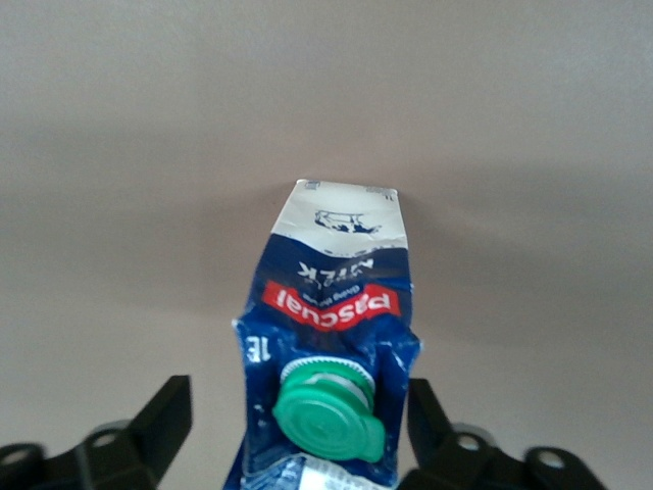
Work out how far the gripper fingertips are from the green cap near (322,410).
That's about 5.1 cm.
